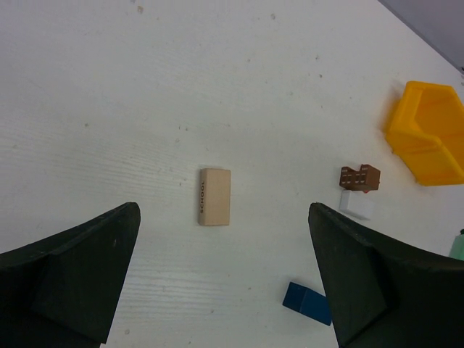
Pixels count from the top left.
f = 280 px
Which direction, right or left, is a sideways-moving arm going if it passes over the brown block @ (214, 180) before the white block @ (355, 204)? Right.
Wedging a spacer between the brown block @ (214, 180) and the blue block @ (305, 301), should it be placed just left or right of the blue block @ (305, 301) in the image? Left.
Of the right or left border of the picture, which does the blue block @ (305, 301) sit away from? Left.
